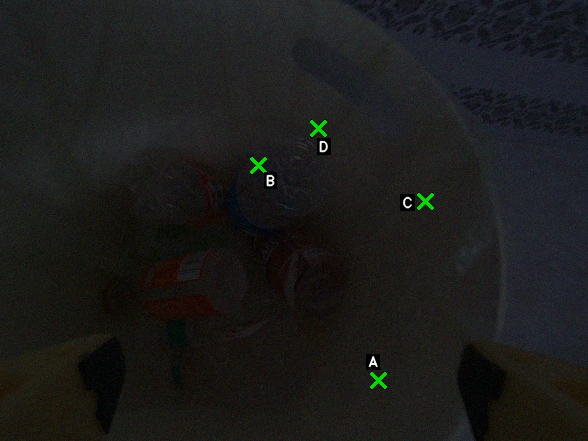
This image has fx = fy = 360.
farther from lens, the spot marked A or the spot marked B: The spot marked B.
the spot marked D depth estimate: 27 cm.
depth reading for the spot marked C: 22 cm.
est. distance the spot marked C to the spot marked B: 12 cm.
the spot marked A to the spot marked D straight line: 18 cm.
